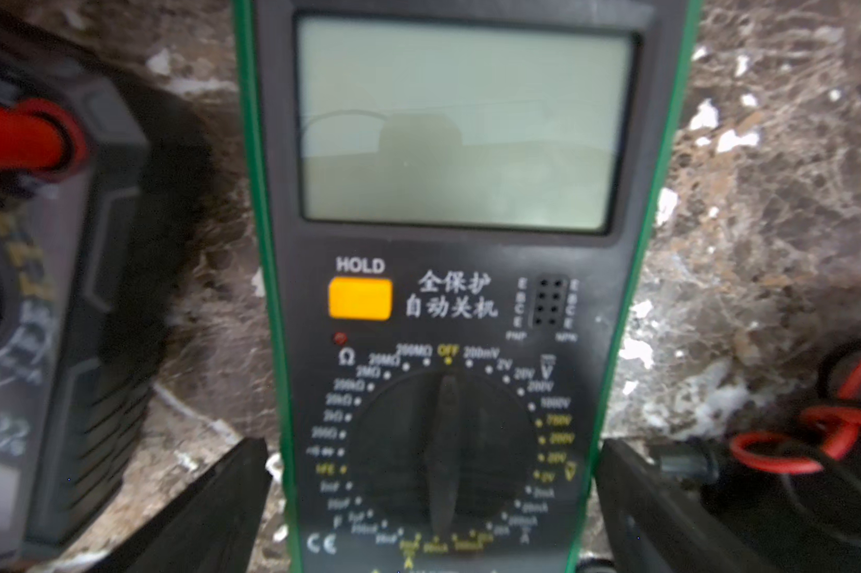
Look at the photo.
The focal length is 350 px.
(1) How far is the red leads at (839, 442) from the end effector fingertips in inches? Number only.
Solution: 4
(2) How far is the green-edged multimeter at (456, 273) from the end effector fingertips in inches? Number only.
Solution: 2
